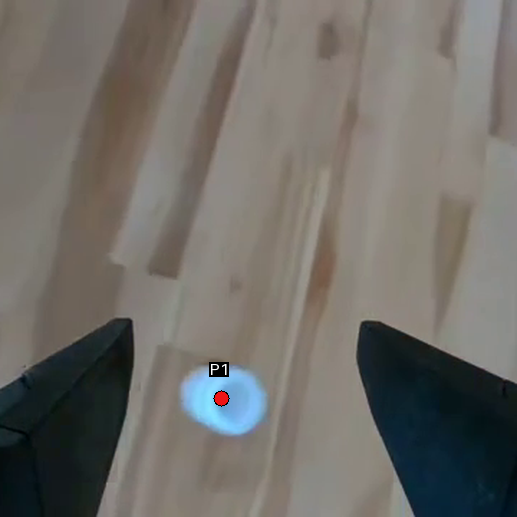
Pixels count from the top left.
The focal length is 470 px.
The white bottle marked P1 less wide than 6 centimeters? Yes
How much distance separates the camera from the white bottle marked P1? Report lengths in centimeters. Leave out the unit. 24.4
